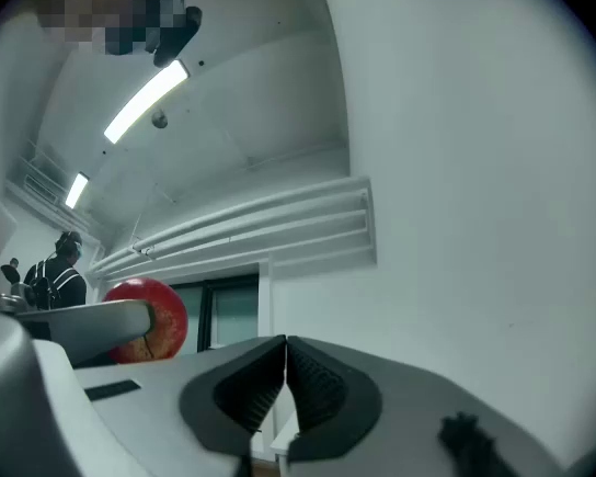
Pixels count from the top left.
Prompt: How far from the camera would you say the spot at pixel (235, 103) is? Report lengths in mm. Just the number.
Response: 1593

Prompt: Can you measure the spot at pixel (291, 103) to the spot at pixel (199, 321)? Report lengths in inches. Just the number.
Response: 108.7

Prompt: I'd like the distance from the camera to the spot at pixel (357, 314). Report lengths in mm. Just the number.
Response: 1120

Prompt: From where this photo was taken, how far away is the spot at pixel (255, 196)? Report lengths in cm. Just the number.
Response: 195.0

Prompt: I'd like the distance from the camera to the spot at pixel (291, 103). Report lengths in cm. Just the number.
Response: 166.0

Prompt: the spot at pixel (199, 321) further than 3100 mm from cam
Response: no

